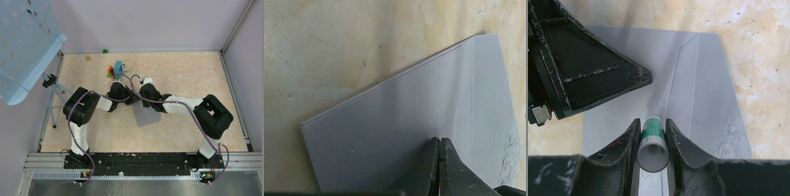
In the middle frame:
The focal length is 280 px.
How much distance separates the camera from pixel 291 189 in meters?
0.094

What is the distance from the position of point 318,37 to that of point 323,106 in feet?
0.071

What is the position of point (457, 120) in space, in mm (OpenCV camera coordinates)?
(37, 14, 164)

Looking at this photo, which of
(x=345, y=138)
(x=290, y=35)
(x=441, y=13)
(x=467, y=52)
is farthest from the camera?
(x=467, y=52)

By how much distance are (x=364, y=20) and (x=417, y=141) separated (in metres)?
0.064

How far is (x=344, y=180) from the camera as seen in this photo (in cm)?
10.8

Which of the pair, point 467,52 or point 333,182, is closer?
point 333,182

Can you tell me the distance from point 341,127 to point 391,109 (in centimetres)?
2.5

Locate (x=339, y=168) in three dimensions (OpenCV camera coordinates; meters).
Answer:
(-0.019, 0.026, 0.104)

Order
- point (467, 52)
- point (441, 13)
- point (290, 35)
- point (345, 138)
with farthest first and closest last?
point (467, 52), point (441, 13), point (345, 138), point (290, 35)

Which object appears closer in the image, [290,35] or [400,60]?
[290,35]

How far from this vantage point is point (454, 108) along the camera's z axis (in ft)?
0.520

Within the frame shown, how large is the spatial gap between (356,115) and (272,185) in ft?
0.112

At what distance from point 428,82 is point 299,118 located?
0.064m

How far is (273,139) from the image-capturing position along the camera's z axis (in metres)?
0.086

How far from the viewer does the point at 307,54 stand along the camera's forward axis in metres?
0.087

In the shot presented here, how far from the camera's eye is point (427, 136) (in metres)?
0.144

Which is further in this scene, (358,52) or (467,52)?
(467,52)

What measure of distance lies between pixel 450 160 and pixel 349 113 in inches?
1.69

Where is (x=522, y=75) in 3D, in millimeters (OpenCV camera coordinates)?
(117, -21, 245)

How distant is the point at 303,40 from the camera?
0.281ft

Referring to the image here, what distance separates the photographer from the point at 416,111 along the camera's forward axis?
0.432 feet

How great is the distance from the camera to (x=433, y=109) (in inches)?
5.57
